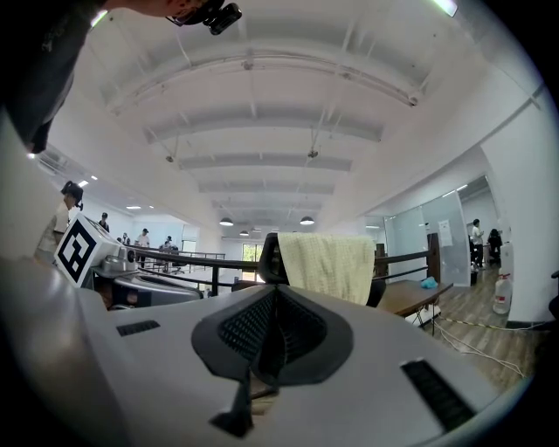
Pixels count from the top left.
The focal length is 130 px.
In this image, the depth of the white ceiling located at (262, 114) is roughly 227 centimeters.
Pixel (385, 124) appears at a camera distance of 201 centimeters.
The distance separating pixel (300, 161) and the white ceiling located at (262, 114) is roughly 173 centimeters.
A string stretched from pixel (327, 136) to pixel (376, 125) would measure 117 centimeters.
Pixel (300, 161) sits 364 centimeters from the camera.
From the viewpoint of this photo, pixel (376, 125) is 210 centimeters away.
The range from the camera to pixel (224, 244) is 635 centimeters.
